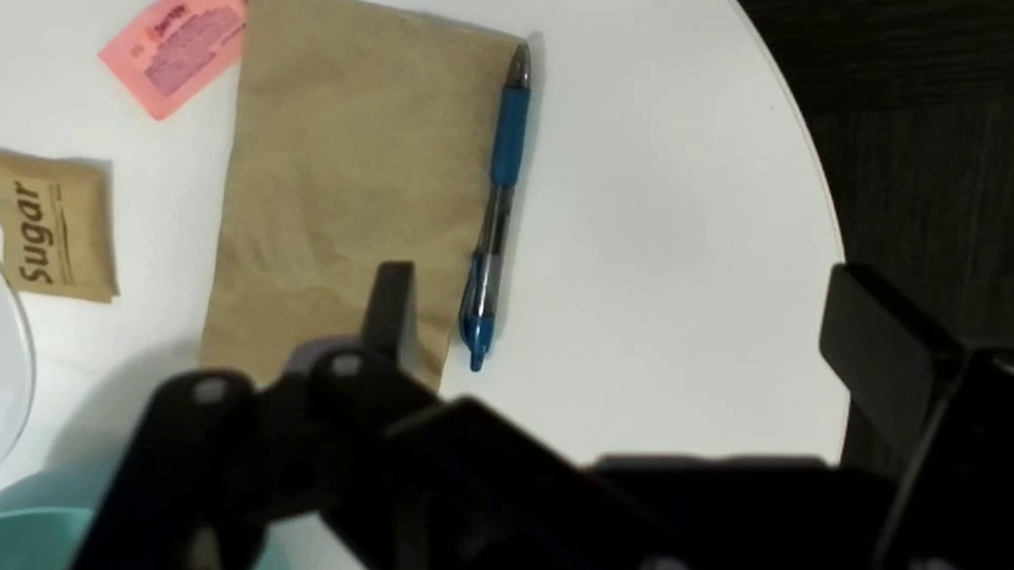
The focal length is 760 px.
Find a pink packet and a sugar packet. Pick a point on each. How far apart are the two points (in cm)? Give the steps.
Pink packet: at (181, 42), depth ≈ 28.6 cm
Sugar packet: at (57, 228), depth ≈ 30.6 cm
Difference across the image ≈ 9.1 cm
Depth difference = 30.6 − 28.6 = 2.0 cm
Total distance = √(difference across the image² + depth difference²) = √(9.1² + 2.0²) = 9.3 cm
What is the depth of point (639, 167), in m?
0.30
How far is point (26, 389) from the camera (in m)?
0.34
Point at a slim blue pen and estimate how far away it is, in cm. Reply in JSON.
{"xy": [509, 141], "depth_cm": 28.6}
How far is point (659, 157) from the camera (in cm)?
30.4
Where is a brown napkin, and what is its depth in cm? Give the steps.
Location: (355, 141)
Edge pixels: (227, 170), (480, 223)
Size in the image = √((480 − 227)² + (223 − 170)²) = 258 px
Real size ≈ 10.1 cm
Distance = focal length × real size ÷ size in the image = 760 × 10.1 ÷ 258 = 29.8 cm
